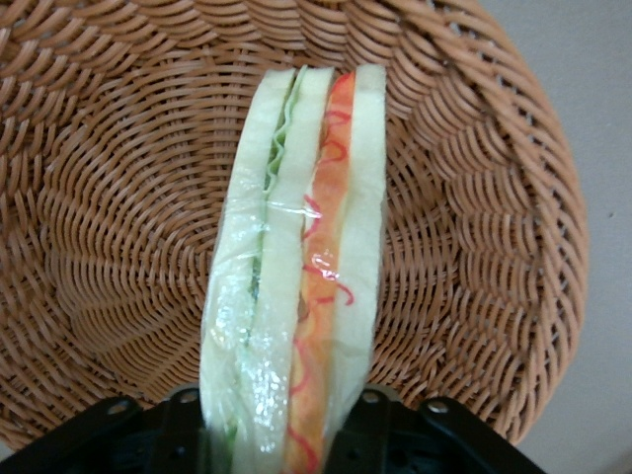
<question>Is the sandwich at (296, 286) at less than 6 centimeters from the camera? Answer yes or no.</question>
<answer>No</answer>
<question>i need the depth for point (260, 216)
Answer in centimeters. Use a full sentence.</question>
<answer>Point (260, 216) appears at a camera distance of 11.1 centimeters.</answer>
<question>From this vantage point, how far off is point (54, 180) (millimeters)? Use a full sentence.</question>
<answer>From the lens, point (54, 180) is about 188 millimeters away.</answer>
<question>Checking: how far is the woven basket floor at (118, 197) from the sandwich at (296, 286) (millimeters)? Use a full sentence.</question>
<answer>The distance of the woven basket floor at (118, 197) from the sandwich at (296, 286) is about 127 millimeters.</answer>
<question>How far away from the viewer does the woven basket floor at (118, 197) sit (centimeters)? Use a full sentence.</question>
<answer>The z-distance from the camera to the woven basket floor at (118, 197) is 18.6 centimeters.</answer>
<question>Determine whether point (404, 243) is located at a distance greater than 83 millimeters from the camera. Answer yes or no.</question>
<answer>Yes</answer>
